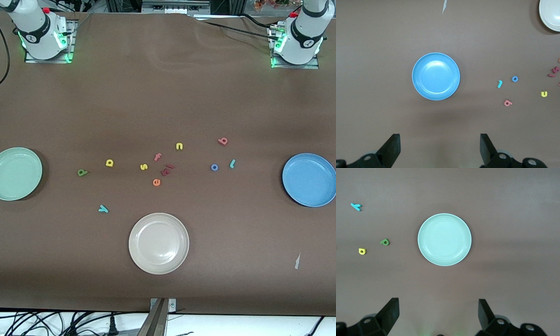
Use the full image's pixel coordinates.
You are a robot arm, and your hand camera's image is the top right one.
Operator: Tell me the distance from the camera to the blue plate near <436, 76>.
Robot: 578 millimeters.
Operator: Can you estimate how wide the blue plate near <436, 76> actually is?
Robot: 198 millimeters.
